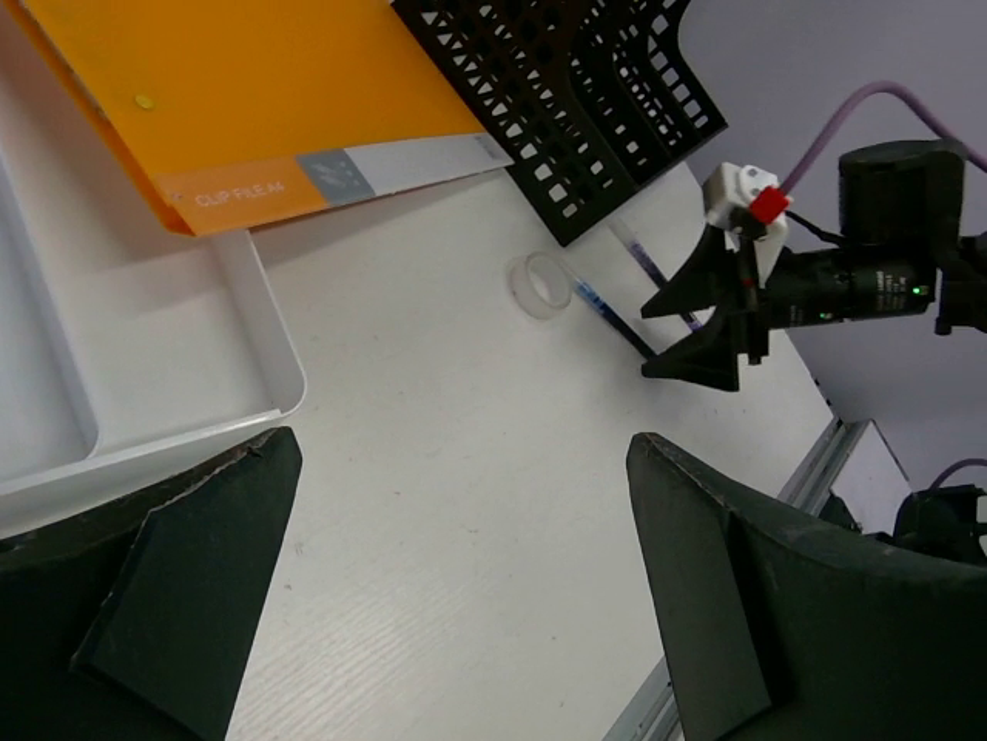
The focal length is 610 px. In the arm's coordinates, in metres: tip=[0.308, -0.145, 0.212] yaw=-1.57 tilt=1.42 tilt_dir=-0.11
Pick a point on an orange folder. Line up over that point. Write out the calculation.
Orange folder: at (244, 111)
Spot straight below the gripper: (239, 571)
Error right in the image ≈ -0.058 m
Error up in the image ≈ 0.225 m
Image right, in the arm's axes = (cos(yaw), sin(yaw)) = (cos(-1.57), sin(-1.57)) = (0.001, -1.000)
Image up, in the arm's axes = (-sin(yaw), cos(yaw)) = (1.000, 0.001)
Move = error right × image right + error up × image up = -0.058 × (0.001, -1.000) + 0.225 × (1.000, 0.001) = (0.225, 0.058) m
New position = tip + move = (0.308, -0.145) + (0.225, 0.058) = (0.533, -0.087) m
Length of the move = √(0.225² + 0.058²) = 0.232 m
Lined up before the move (within 0.02 m)? 0.232 ≥ 0.02, so no
